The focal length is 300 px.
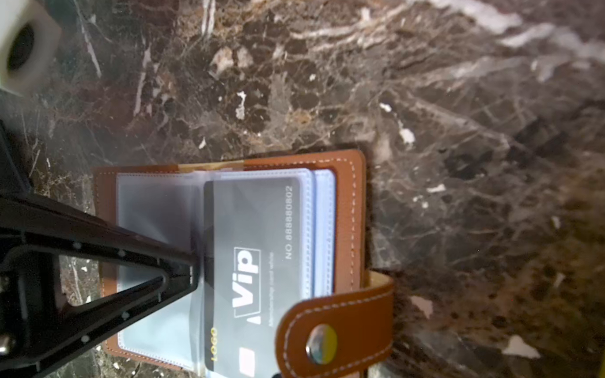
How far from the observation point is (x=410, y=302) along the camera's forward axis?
4.00 inches

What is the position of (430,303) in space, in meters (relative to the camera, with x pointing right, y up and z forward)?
(0.043, -0.037, 0.098)

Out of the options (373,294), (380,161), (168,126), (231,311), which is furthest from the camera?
(168,126)

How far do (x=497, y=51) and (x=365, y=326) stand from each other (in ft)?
0.283

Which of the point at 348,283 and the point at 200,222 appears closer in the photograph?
the point at 348,283

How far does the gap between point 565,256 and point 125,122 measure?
23.2 centimetres

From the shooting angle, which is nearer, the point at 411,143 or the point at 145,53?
the point at 411,143

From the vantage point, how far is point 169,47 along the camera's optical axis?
0.585 ft

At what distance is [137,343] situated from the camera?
15.9 centimetres

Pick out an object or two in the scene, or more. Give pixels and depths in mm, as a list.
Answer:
- tan leather card holder (351,200): 108 mm

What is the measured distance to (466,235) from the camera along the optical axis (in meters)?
0.094

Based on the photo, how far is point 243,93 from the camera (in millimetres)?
147

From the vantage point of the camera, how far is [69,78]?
0.247 m

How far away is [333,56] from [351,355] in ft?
0.333

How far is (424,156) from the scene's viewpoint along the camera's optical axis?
102 mm

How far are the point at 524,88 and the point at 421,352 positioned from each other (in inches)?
3.29

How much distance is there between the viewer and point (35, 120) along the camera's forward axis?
0.285 m

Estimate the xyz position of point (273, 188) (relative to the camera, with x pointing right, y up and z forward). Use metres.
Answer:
(-0.012, 0.000, 0.123)
